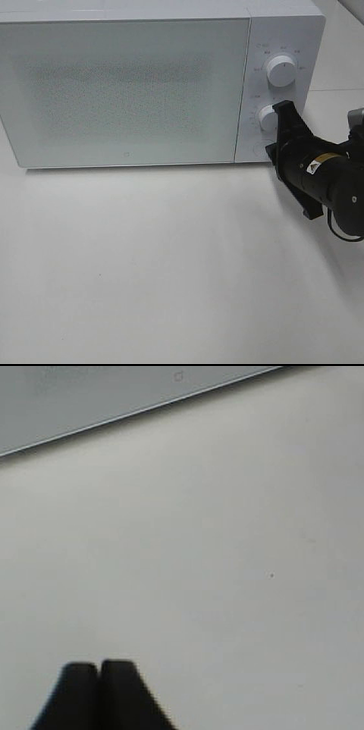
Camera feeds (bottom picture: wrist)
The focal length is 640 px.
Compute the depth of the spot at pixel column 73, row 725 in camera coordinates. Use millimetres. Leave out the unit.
91
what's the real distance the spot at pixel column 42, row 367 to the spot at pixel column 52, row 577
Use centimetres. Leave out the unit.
15.3
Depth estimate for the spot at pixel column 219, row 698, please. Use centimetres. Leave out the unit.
39.2
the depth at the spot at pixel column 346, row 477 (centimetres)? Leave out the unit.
51.8
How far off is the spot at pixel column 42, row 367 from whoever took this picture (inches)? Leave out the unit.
17.9
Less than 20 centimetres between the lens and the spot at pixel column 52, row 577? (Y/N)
N.
